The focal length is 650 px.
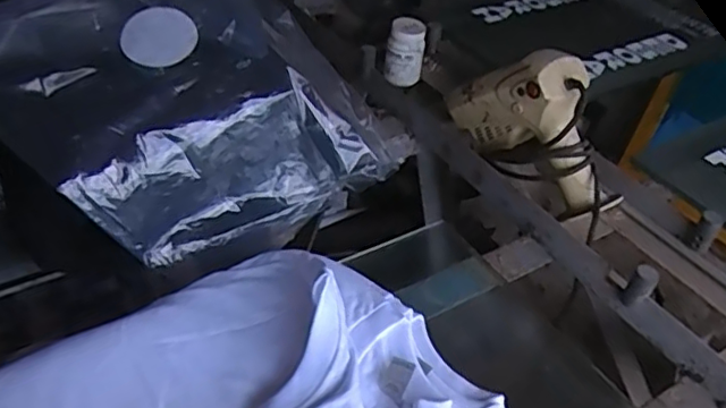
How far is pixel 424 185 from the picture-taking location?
4.993 ft

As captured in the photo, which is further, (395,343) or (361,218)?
(361,218)

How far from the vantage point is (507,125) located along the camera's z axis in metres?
0.913

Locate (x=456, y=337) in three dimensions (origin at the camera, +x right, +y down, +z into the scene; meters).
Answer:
(0.245, 0.349, 1.711)

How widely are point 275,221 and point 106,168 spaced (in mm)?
215

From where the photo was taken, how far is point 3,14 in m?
0.847

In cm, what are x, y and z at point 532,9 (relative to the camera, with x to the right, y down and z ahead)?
(38.5, -44.2, 148.5)

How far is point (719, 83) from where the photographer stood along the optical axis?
2.194 metres

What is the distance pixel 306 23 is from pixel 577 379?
3.488ft

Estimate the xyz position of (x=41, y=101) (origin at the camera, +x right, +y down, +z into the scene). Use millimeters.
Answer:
(-376, -120, 764)

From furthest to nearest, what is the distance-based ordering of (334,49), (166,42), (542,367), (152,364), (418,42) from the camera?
(542,367) → (334,49) → (418,42) → (166,42) → (152,364)

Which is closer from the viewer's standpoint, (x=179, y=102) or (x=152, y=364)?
(x=152, y=364)

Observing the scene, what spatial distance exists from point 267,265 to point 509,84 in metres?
0.399

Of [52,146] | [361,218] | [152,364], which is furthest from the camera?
[361,218]

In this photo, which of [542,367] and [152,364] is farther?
[542,367]

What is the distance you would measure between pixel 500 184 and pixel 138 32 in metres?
0.513

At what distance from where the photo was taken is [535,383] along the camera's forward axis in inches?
64.78

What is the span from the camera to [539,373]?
1645mm

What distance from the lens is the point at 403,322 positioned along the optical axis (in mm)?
657

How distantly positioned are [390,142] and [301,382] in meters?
0.522

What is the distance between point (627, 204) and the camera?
2.968 feet

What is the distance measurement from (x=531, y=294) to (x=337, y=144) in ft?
3.195

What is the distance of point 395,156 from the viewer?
1035mm
